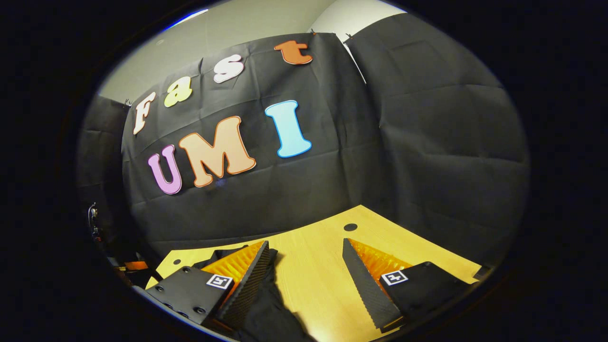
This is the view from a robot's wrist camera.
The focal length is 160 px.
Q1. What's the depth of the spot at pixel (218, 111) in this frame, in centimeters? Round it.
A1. 60 centimeters

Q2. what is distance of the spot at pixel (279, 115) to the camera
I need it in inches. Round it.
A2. 25 inches

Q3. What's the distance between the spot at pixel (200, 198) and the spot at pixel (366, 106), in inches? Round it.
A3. 40 inches

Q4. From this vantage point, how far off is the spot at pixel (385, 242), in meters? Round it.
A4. 0.40 meters

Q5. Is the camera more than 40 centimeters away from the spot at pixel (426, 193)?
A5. Yep

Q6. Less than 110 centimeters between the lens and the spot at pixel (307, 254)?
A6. Yep

